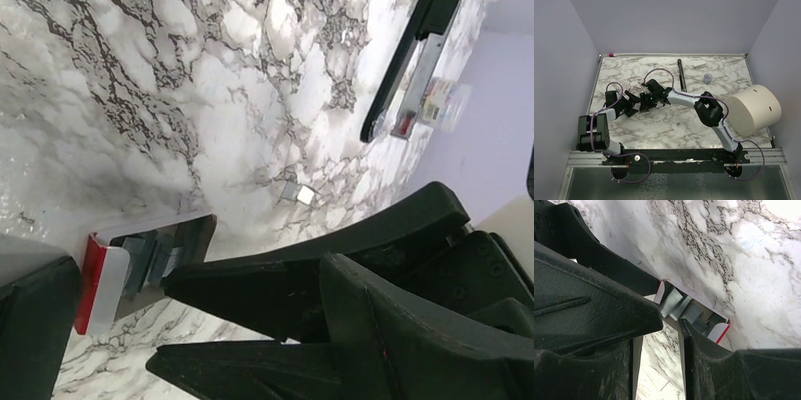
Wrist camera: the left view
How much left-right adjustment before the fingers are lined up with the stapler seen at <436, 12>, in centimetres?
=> 19.9 cm to the right
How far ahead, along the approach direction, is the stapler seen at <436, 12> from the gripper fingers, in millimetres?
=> approx. 283 mm
